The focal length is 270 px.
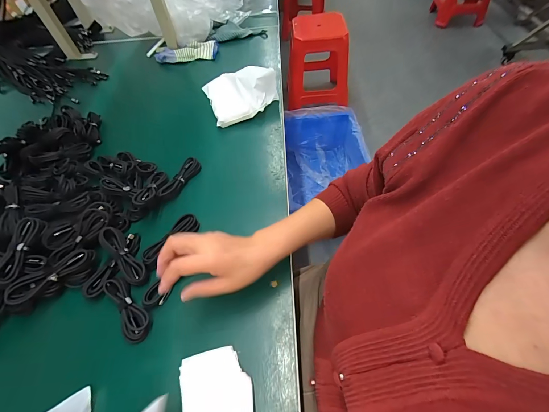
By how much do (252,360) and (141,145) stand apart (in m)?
0.565

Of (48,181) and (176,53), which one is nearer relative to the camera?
(48,181)

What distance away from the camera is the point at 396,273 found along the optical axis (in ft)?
0.738

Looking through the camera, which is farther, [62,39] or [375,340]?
[62,39]

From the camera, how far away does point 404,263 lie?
22.1 centimetres

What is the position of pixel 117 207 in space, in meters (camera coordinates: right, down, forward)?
(-0.308, 0.003, 0.528)

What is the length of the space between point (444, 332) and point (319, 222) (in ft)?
0.742

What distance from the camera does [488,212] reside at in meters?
0.177

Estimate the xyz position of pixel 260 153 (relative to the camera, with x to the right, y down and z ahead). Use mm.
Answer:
(-39, -145, 749)

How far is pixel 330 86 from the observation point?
220.2 cm

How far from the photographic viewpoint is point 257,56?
860 mm

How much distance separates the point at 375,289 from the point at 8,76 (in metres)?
1.126

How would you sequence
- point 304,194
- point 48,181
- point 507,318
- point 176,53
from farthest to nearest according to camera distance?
point 304,194, point 176,53, point 48,181, point 507,318

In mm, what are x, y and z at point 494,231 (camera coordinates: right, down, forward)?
(138, 16, 169)

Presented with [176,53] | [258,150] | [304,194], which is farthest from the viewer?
[304,194]

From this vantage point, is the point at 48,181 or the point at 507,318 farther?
the point at 48,181

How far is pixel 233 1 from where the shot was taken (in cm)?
88.0

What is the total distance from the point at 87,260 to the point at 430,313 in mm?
479

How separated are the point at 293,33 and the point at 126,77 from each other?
1161 millimetres

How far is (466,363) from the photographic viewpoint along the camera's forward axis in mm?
172

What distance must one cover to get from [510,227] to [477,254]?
25 millimetres

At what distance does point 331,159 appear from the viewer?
5.235 ft

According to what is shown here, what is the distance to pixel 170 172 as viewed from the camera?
740 mm
